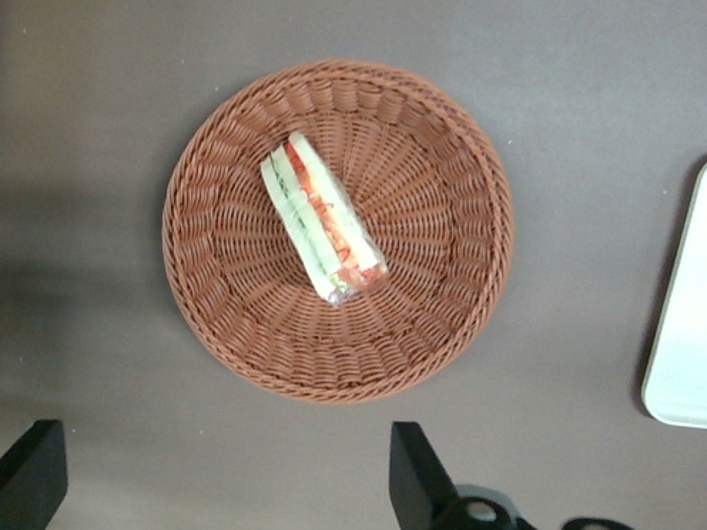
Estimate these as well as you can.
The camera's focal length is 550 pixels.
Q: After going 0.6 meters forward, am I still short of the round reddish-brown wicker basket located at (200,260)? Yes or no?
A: No
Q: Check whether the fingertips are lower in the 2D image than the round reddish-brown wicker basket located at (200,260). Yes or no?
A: Yes.
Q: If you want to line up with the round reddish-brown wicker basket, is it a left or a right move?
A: That's left.
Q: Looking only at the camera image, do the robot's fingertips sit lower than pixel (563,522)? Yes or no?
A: No.
